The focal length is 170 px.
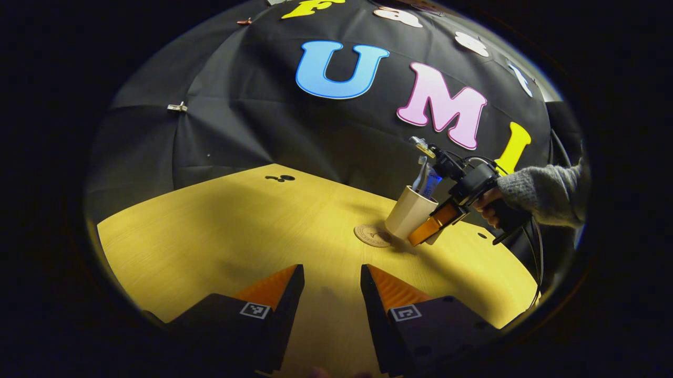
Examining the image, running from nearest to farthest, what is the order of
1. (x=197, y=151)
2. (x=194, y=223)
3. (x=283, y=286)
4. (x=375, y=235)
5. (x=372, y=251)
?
(x=283, y=286), (x=194, y=223), (x=372, y=251), (x=375, y=235), (x=197, y=151)

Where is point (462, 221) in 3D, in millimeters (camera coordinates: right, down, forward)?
(634, 159, 662)

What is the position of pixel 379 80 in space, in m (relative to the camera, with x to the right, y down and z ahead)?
(0.152, -0.449, 0.451)

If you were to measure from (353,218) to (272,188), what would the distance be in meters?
0.247

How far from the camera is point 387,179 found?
644mm

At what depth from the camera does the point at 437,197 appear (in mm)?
624

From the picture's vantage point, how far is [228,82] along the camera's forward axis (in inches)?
17.67

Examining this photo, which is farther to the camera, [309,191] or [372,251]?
[309,191]

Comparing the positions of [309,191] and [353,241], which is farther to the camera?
[309,191]

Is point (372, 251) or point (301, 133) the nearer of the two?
point (372, 251)

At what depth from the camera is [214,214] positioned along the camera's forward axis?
257 millimetres

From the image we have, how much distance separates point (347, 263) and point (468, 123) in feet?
2.252

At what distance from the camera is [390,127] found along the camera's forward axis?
1.754 ft

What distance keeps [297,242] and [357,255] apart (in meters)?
0.110

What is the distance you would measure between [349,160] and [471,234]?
634mm

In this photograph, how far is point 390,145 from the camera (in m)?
0.571

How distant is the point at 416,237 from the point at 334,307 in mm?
219

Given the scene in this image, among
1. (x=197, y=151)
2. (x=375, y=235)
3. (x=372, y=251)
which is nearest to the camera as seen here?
(x=372, y=251)

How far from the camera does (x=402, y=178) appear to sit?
2.059 ft

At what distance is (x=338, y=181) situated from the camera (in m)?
0.692

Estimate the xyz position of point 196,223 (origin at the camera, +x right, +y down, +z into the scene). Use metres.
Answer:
(-0.242, 0.059, 0.212)

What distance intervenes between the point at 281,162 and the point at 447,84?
783 mm

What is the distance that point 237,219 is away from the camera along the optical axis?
27.2cm
